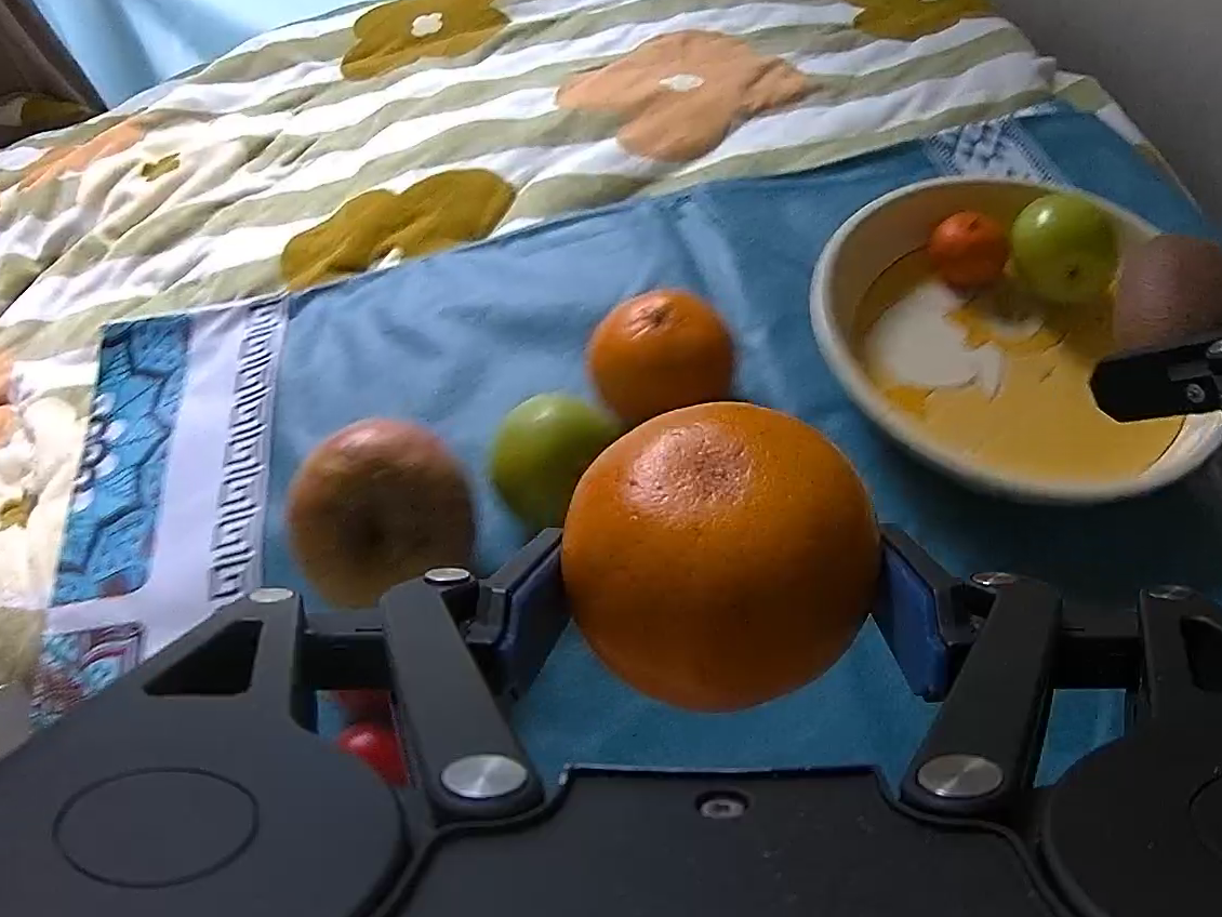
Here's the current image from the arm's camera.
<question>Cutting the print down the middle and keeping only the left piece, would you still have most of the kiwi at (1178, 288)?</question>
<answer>no</answer>
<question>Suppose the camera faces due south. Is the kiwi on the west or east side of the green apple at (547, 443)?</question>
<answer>west</answer>
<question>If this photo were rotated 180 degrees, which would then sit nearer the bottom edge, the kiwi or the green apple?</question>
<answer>the kiwi</answer>
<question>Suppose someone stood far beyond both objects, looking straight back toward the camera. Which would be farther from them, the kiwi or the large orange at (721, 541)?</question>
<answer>the large orange</answer>
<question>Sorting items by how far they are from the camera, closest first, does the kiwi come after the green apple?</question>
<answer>no</answer>
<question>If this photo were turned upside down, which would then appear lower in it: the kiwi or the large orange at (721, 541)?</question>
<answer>the kiwi</answer>
